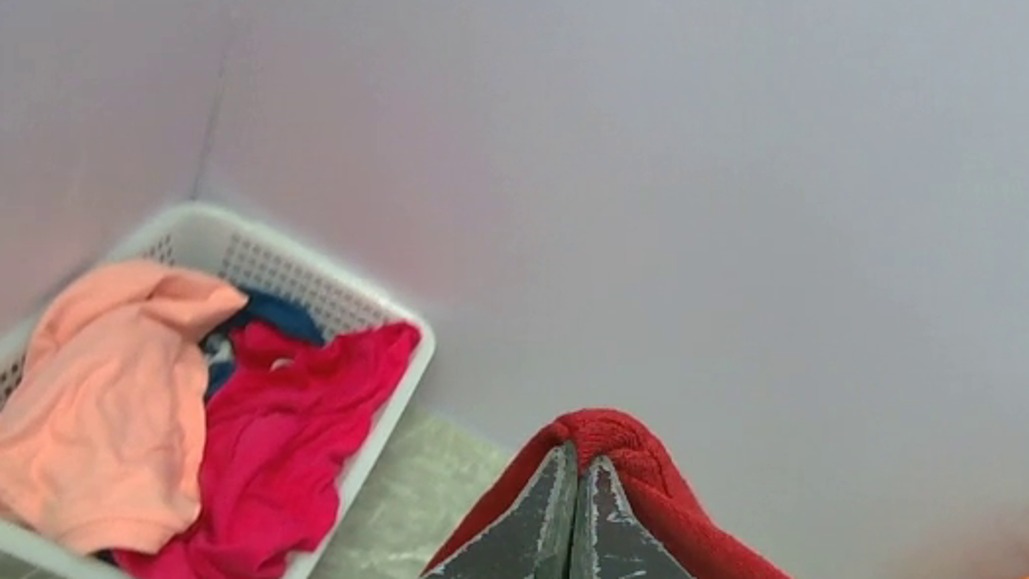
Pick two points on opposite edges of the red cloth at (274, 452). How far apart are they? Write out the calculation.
Actual size ≈ 11.8 cm
Opposite edges: (208, 417), (335, 484)
Size in pixels = √((335 - 208)² + (484 - 417)²) = 144 px
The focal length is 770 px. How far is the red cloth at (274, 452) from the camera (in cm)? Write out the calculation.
Distance = focal length · actual size / size in pixels = 770 · 11.8 / 144 = 63.1 cm
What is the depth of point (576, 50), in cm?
55.4
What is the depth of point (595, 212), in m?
0.640
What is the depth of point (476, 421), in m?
0.831
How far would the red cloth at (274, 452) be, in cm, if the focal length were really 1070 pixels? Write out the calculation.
Distance = focal length · actual size / size in pixels = 1070 · 11.8 / 144 = 87.7 cm
